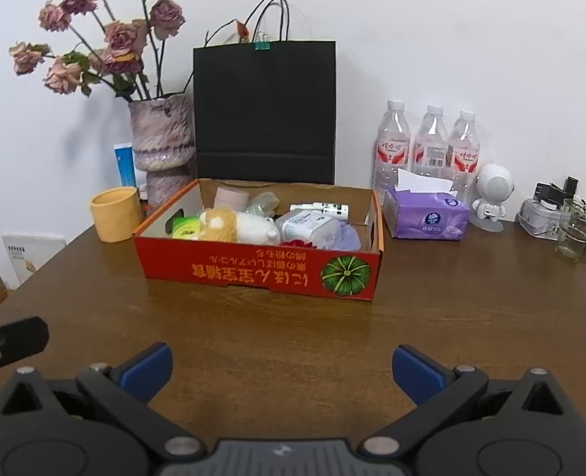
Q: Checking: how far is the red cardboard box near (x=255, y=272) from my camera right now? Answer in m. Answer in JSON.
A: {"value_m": 0.422}
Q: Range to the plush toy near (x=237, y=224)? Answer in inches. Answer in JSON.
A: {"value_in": 19.1}
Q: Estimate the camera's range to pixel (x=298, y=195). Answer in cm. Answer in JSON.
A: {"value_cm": 60.3}
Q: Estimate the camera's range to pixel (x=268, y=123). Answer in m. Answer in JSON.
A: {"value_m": 0.562}
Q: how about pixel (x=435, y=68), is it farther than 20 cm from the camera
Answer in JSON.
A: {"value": true}
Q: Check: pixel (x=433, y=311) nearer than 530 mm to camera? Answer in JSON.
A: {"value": true}
